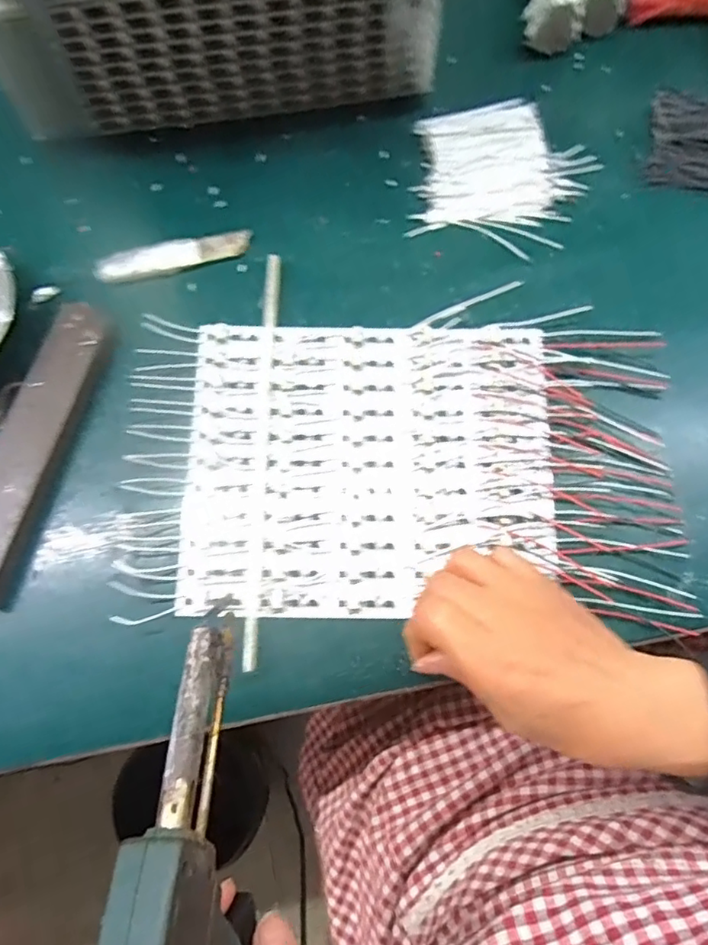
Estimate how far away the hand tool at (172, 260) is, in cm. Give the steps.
Opposite edges: (94, 275), (251, 240)
True size across the line of sight ~ 11.2 cm
Size in pixels = sqrt((251 - 94)**2 + (275 - 240)**2) = 161 px
Focal length ~ 580 px
Distance from the camera = focal length * true size / size in pixels = 580 * 11.2 / 161 = 40.3 cm
